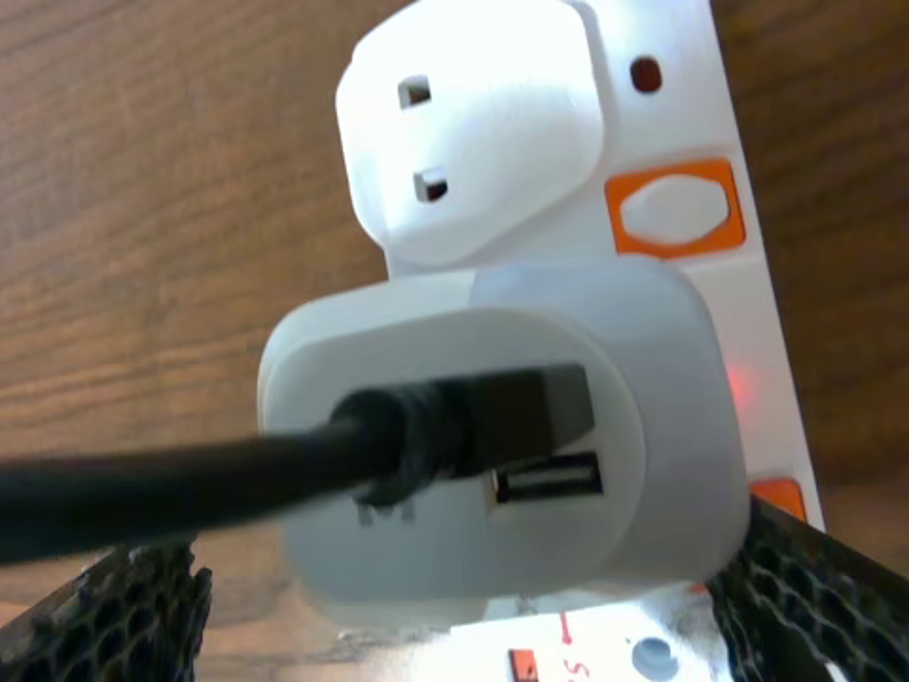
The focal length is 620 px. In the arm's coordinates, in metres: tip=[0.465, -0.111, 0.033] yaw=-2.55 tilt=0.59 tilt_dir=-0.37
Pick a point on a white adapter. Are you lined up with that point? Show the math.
White adapter: at (413, 567)
Spot straight below the gripper: (420, 563)
Offset right in the picture: about 0.004 m
Offset up in the picture: about 0.004 m
Picture right, in the arm's axes = (cos(yaw), sin(yaw)) = (cos(-2.55), sin(-2.55)) = (-0.830, -0.558)
Picture up, in the arm's axes = (-sin(yaw), cos(yaw)) = (0.558, -0.830)
Move = offset right * picture right + offset up * picture up = 0.004 * (-0.830, -0.558) + 0.004 * (0.558, -0.830) = (-0.001, -0.006) m
New position = tip + move = (0.465, -0.111) + (-0.001, -0.006) = (0.464, -0.117) m
Distance to move = sqrt((-0.001)^2 + (-0.006)^2) = 0.006 m
Lined up (within 0.02 m)? 0.006 < 0.02, so yes
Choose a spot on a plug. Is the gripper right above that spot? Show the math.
Plug: at (468, 103)
Spot straight below the gripper: (420, 563)
Offset right in the picture: about 0.004 m
Offset up in the picture: about 0.077 m
Picture right, in the arm's axes = (cos(yaw), sin(yaw)) = (cos(-2.55), sin(-2.55)) = (-0.830, -0.558)
Picture up, in the arm's axes = (-sin(yaw), cos(yaw)) = (0.558, -0.830)
Move = offset right * picture right + offset up * picture up = 0.004 * (-0.830, -0.558) + 0.077 * (0.558, -0.830) = (0.040, -0.066) m
New position = tip + move = (0.465, -0.111) + (0.040, -0.066) = (0.505, -0.177) m
Distance to move = sqrt(0.040^2 + (-0.066)^2) = 0.077 m
Lined up (within 0.02 m)? 0.077 >= 0.02, so no
